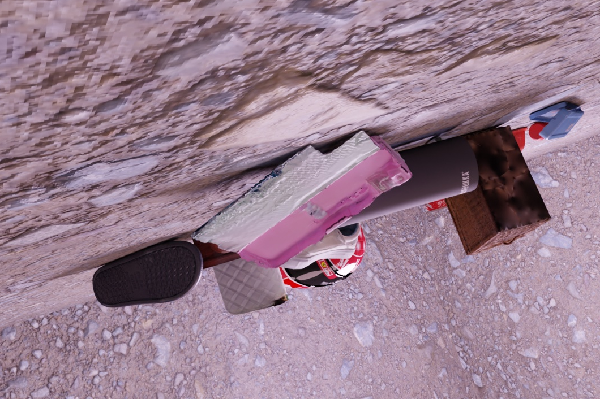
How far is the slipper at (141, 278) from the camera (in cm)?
102.5
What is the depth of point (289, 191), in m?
0.590
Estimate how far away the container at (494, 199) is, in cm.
88.8
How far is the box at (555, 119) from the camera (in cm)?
93.4
